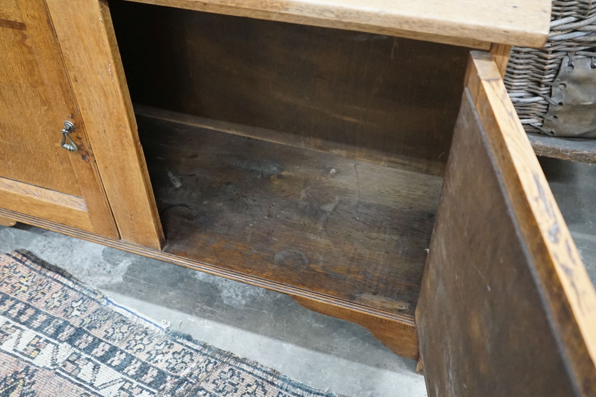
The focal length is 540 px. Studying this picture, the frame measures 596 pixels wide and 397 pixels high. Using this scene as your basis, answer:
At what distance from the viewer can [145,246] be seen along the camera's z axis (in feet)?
4.16

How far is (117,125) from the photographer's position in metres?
1.02

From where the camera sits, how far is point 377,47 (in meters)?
1.36

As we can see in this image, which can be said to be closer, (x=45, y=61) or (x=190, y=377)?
(x=45, y=61)

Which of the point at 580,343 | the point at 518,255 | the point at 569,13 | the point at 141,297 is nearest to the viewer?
the point at 580,343

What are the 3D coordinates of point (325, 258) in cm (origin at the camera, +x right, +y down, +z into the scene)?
(6, 14, 127)

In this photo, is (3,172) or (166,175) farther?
(166,175)

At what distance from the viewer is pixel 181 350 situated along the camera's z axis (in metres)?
1.32

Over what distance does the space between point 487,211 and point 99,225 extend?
2.97 ft

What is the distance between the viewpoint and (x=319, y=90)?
149cm

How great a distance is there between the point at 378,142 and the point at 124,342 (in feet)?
2.79

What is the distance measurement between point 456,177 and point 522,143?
0.65 feet

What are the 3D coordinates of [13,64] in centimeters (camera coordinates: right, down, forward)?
(-55, -26, 101)

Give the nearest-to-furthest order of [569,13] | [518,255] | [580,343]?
[580,343] < [518,255] < [569,13]

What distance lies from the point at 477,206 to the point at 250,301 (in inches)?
33.2

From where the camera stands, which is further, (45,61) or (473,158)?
(45,61)

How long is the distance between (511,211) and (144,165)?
745 millimetres

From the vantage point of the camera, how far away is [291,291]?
1.20 meters

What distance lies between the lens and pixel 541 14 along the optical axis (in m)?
0.72

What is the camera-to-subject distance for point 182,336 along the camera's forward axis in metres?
1.35

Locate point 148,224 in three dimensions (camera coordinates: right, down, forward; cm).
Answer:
(-34, 6, 120)

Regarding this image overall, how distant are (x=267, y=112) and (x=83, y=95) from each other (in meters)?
0.68

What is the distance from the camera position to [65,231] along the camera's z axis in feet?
4.29
